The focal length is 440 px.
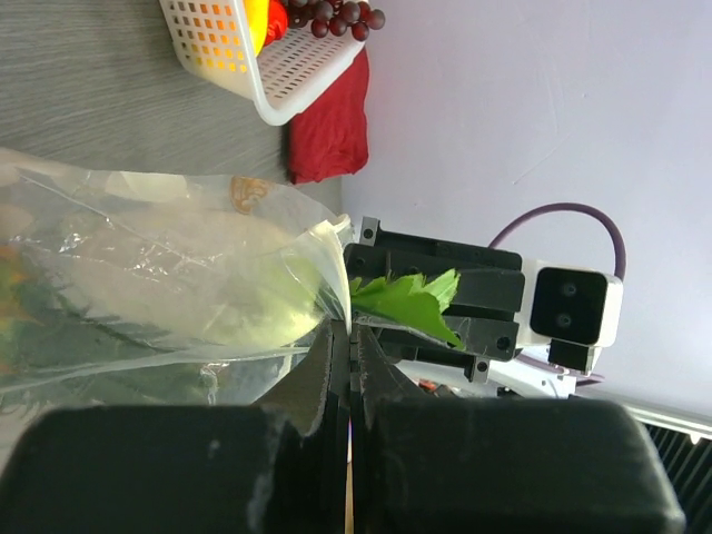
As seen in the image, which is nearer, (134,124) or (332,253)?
(332,253)

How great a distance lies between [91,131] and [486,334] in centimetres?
31.6

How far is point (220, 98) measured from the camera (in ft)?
1.489

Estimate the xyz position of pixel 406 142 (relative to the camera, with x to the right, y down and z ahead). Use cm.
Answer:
(9.0, -23.0, 79.4)

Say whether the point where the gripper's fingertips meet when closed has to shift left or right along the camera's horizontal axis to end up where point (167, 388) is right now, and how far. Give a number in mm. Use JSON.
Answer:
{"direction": "left", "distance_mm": 106}

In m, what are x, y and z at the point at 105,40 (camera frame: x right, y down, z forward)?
(-0.188, -0.171, 0.323)

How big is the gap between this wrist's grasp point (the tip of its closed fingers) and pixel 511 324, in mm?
125

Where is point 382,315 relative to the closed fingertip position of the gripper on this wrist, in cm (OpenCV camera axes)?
(1.4, 0.1, 3.0)

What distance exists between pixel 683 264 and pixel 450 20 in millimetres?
554

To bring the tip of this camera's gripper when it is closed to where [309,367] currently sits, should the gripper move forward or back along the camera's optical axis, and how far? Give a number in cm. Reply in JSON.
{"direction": "back", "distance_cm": 5.4}

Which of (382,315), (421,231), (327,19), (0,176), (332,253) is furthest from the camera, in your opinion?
(421,231)

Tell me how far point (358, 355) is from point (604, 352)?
2.961ft

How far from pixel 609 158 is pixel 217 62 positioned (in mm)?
609

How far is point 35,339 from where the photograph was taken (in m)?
0.275

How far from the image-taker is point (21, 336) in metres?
0.273

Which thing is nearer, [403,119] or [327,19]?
[327,19]

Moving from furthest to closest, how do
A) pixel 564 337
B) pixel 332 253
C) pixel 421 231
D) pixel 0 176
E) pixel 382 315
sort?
pixel 421 231, pixel 0 176, pixel 564 337, pixel 382 315, pixel 332 253

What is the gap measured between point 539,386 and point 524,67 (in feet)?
1.625

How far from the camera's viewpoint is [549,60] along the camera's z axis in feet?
2.145

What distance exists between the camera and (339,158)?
70.8cm

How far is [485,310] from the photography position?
237 mm

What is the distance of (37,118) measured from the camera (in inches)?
11.32

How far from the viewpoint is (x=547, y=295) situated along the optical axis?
0.258 m

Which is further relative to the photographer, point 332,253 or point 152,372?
point 152,372

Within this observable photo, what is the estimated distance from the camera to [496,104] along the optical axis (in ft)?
2.323

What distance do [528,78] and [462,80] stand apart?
0.337 feet

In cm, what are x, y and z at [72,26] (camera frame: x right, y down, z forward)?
(-19.6, -16.8, 29.8)
